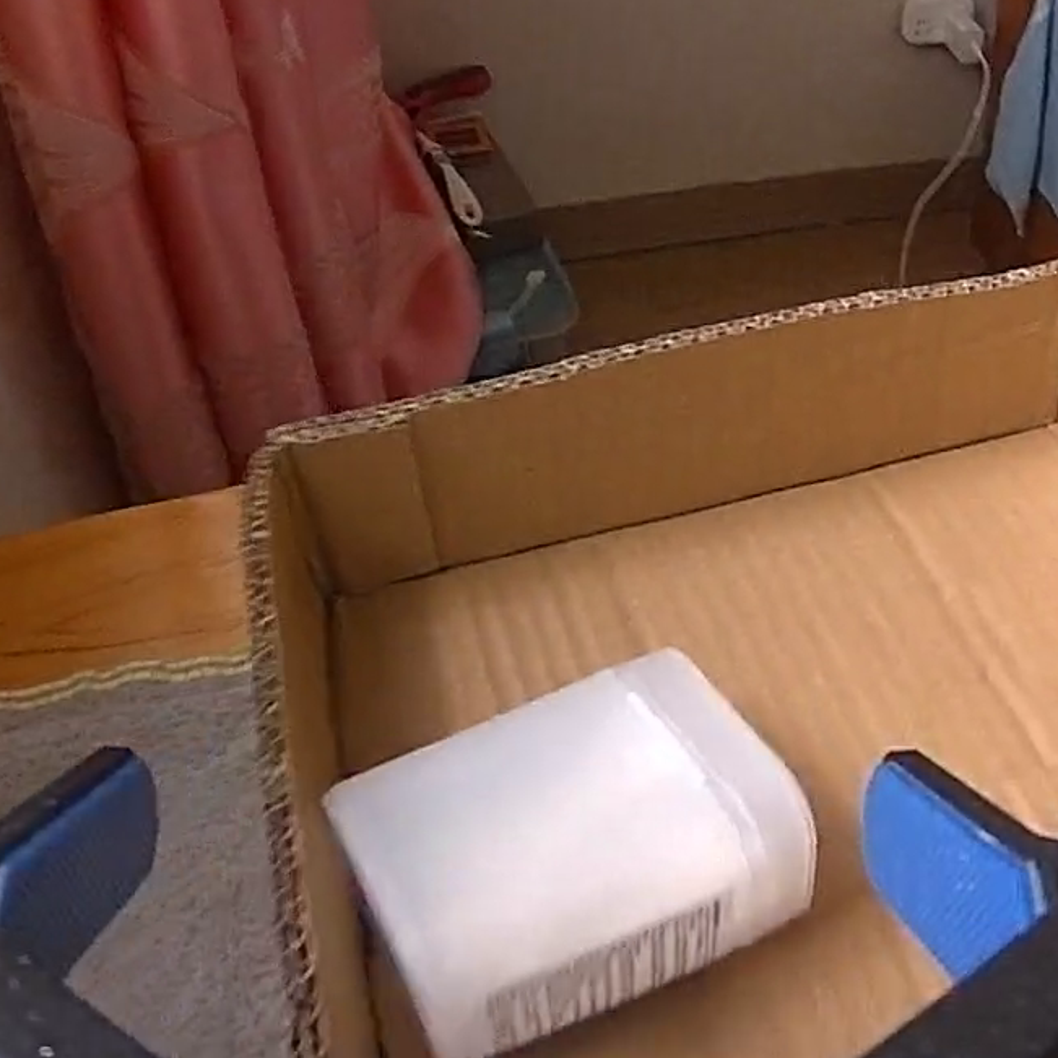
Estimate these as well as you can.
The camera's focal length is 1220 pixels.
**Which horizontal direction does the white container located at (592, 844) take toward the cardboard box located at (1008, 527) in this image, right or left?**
Right

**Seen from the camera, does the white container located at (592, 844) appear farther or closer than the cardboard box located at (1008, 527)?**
Closer

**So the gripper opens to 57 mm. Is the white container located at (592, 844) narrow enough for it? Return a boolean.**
False

